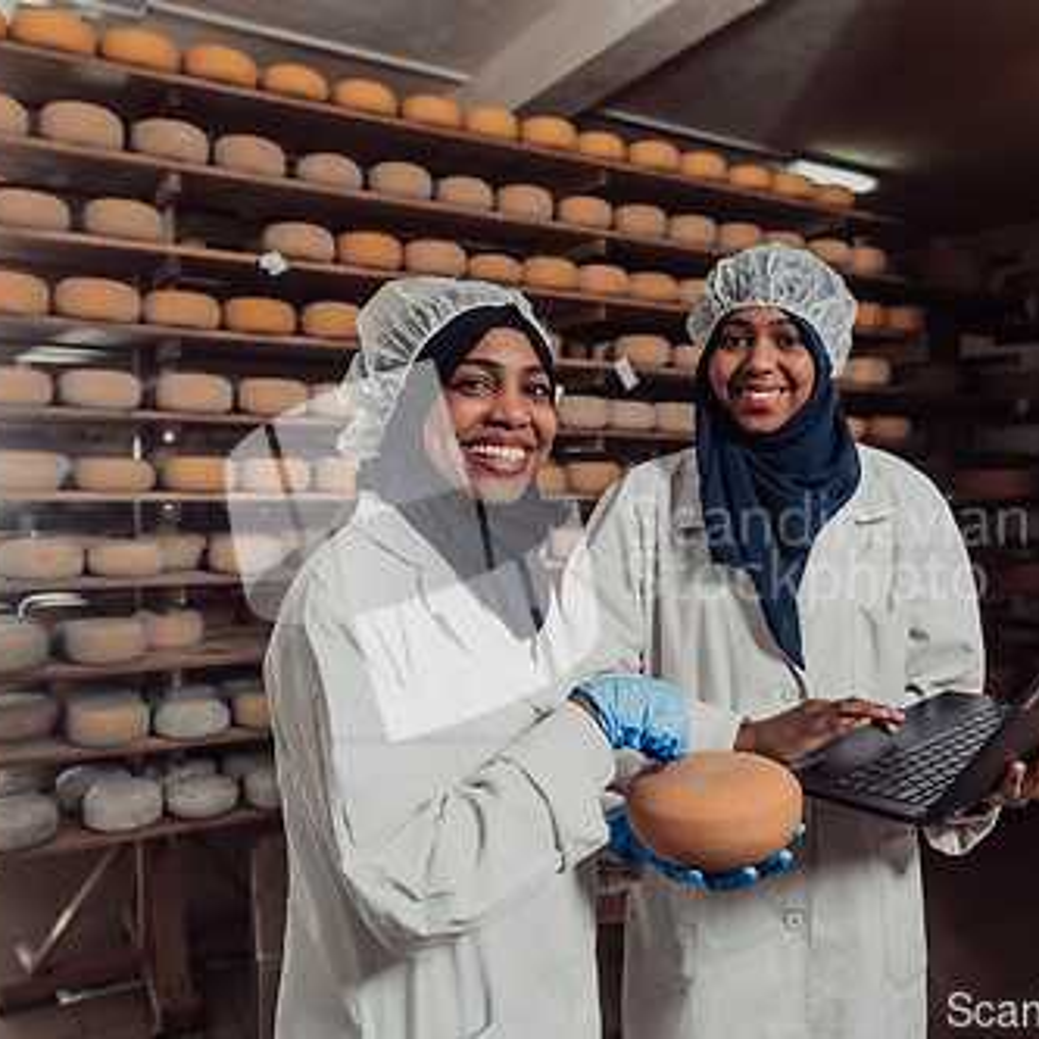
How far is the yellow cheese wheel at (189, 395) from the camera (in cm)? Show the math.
Endpoints: (154, 389), (233, 396)
Real size ≈ 22.4 cm
Apparent size = sqrt((233 - 154)^2 + (396 - 389)^2) = 79 px
Focal length ≈ 1010 px
Distance from the camera = focal length * real size / apparent size = 1010 * 22.4 / 79 = 286.4 cm
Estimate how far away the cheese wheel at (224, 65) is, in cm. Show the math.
Endpoints: (182, 55), (258, 71)
Real size ≈ 22.6 cm
Apparent size = sqrt((258 - 182)^2 + (71 - 55)^2) = 78 px
Distance from the camera = focal length * real size / apparent size = 1010 * 22.6 / 78 = 292.6 cm
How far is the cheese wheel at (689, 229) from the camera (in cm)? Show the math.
Endpoints: (668, 228), (717, 231)
Real size ≈ 18.1 cm
Apparent size = sqrt((717 - 668)^2 + (231 - 228)^2) = 49 px
Distance from the camera = focal length * real size / apparent size = 1010 * 18.1 / 49 = 373.1 cm
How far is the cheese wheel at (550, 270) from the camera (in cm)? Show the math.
Endpoints: (522, 270), (578, 274)
Real size ≈ 18.7 cm
Apparent size = sqrt((578 - 522)^2 + (274 - 270)^2) = 56 px
Distance from the camera = focal length * real size / apparent size = 1010 * 18.7 / 56 = 337.3 cm
